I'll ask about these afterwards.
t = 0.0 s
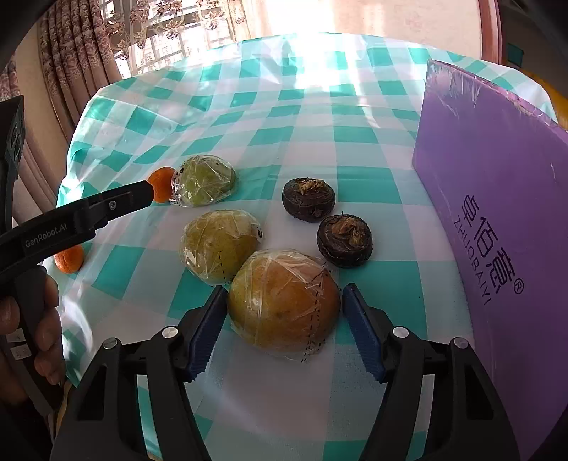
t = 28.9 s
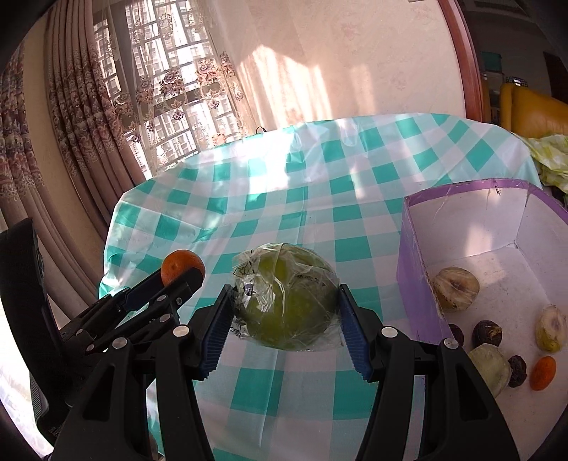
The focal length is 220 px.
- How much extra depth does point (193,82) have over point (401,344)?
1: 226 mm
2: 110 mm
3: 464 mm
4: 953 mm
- 4
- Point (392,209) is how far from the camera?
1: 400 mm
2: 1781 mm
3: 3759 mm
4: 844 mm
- 1
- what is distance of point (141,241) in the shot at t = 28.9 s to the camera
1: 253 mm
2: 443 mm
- 2
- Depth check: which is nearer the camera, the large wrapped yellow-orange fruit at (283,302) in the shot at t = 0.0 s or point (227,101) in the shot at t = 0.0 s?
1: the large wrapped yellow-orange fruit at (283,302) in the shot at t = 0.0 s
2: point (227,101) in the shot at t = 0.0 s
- 1
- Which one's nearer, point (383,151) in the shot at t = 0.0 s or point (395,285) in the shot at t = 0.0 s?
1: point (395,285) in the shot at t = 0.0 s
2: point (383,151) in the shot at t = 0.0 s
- 1
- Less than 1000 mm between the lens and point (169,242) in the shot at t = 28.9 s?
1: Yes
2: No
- 1
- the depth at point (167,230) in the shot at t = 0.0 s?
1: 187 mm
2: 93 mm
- 1
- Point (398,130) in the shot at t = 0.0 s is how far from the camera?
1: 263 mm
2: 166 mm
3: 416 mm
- 1
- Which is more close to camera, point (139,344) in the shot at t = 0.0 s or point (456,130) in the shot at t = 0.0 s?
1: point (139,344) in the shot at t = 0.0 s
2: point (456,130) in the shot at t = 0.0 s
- 1
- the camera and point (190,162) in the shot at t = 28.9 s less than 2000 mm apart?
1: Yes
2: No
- 1
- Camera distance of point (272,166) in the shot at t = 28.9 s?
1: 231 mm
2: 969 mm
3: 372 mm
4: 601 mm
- 4
